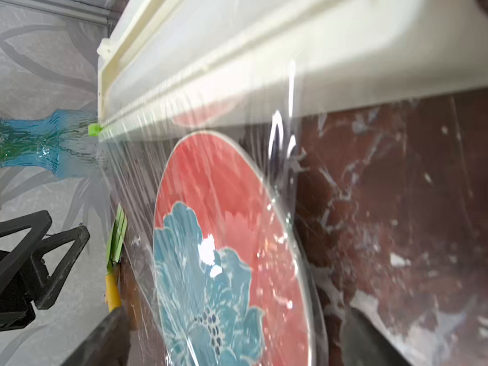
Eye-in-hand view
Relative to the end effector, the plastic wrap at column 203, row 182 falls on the left.
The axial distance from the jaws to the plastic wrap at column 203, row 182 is 6 inches.
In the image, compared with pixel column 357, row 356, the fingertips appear higher.
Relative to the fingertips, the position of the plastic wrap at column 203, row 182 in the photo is higher.
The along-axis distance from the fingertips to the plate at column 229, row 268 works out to 4 inches.
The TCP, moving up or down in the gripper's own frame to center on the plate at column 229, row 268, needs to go 3 inches down.
